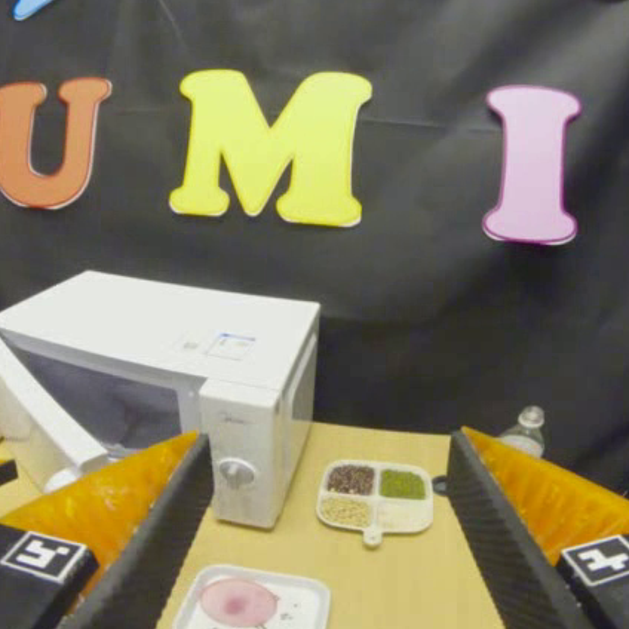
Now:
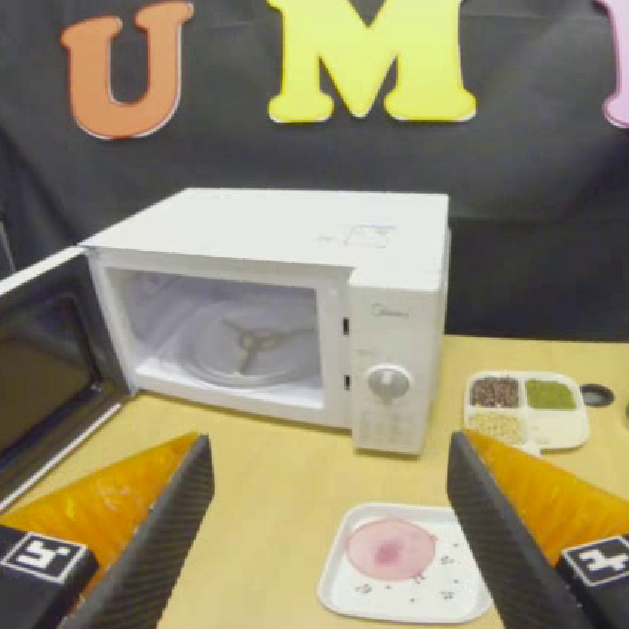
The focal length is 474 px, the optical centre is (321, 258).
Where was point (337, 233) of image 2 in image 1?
[202, 341]
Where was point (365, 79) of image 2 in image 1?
[261, 179]
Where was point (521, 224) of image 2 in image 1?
[394, 325]
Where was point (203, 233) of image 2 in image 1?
[86, 327]
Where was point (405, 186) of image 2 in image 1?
[285, 288]
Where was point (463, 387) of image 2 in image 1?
[321, 473]
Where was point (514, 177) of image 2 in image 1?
[389, 283]
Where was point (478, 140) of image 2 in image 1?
[359, 246]
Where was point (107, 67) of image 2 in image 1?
[29, 134]
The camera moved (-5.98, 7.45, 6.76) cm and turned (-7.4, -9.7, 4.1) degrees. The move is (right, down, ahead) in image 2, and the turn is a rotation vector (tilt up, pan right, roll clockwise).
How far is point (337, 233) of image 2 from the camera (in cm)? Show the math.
Same point in image 1: (202, 341)
Lens distortion: too large to triangulate
Estimated depth ~ 53.3 cm
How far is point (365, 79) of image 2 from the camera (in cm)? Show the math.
Same point in image 1: (261, 179)
Lens distortion: too large to triangulate
Estimated depth ~ 75.0 cm
